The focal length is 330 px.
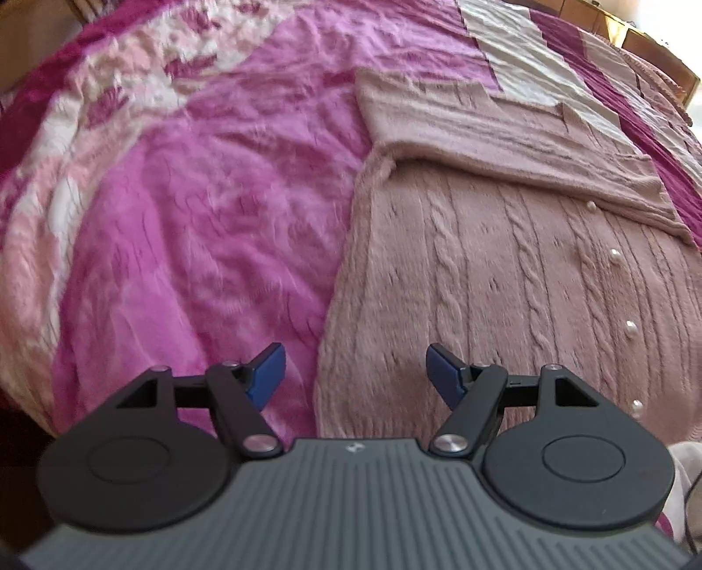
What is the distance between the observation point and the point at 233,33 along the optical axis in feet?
1.567

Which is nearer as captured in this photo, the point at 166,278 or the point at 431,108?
the point at 166,278

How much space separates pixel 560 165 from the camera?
0.287m

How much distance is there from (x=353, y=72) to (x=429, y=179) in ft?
0.717

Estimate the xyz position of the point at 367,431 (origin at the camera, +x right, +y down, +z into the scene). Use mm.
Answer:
(5, 80, 147)

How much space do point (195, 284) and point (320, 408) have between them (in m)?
0.107

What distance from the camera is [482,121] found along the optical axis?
32.0cm

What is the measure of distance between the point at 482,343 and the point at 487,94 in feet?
1.204

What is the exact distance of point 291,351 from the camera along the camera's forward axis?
174 mm

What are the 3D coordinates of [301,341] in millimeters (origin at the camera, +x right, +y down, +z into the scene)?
(-31, 40, 178)

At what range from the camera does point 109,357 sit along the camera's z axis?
0.431 ft

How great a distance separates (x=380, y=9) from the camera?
0.619 m

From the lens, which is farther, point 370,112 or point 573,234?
point 370,112

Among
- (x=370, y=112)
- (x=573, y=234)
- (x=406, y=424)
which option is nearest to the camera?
(x=406, y=424)

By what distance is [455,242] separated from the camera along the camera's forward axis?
0.215 meters

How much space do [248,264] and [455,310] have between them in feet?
0.431

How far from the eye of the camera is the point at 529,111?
37.9cm
